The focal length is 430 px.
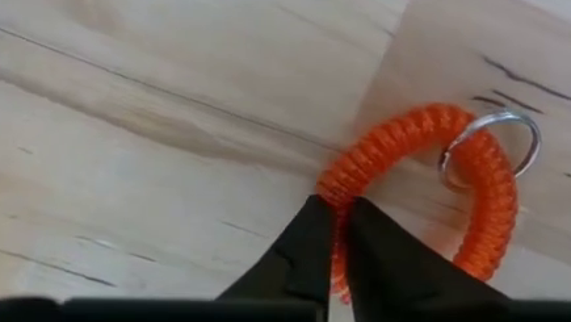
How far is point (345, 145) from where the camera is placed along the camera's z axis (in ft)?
0.348

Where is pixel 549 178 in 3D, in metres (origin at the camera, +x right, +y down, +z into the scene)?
(0.067, 0.004, 0.106)

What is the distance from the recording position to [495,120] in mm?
102

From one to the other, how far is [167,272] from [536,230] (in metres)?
0.100

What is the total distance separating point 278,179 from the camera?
11.0cm

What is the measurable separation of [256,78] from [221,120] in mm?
14

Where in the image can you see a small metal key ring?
[492,151]

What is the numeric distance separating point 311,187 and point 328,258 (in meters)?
0.038

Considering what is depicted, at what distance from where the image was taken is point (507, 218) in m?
0.104

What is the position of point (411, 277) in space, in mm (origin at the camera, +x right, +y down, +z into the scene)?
(19, 18, 65)

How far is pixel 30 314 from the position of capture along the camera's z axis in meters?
0.036

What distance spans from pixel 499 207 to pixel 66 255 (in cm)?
11.5

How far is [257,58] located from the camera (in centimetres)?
10.0

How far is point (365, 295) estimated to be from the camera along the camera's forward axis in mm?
81

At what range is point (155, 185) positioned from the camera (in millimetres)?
112
